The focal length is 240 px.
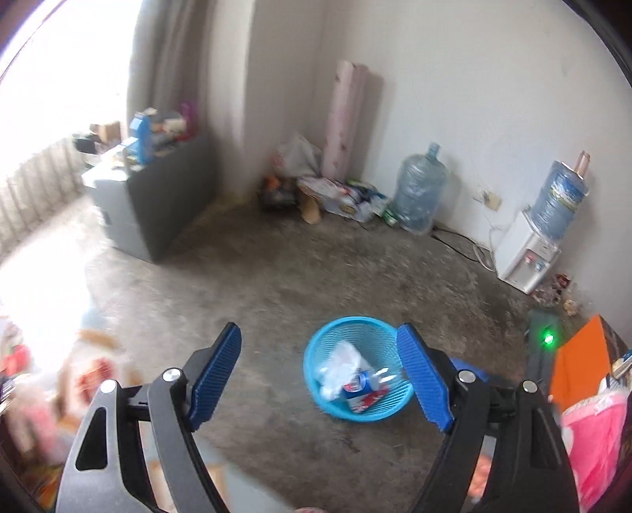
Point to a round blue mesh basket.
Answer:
(316, 355)

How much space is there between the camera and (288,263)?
957 millimetres

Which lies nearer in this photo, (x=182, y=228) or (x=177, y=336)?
(x=177, y=336)

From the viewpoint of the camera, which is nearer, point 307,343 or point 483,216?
point 307,343

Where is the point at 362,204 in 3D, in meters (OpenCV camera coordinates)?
(0.235, -0.319, 1.198)

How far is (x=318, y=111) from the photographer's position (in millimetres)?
1333

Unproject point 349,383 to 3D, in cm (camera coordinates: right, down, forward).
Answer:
(8.0, 28.2, 54.1)

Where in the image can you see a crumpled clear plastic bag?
(339, 365)

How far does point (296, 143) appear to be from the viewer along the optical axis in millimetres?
1229

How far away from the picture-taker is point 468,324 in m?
0.85

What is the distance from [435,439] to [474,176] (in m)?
1.30

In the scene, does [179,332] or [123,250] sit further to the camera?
[123,250]

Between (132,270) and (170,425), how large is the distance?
3.450 feet

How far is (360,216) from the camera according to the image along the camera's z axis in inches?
46.80

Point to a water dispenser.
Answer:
(529,257)

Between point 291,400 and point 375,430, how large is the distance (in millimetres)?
251

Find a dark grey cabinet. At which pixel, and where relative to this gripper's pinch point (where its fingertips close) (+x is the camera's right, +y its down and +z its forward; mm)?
[158,193], offset (-618, -321, 642)

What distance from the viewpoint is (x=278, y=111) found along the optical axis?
43.00 inches

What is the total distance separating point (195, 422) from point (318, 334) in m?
0.47

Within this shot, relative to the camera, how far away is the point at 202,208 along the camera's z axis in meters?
1.12

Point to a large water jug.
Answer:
[420,190]

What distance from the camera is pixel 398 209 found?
1.23 meters
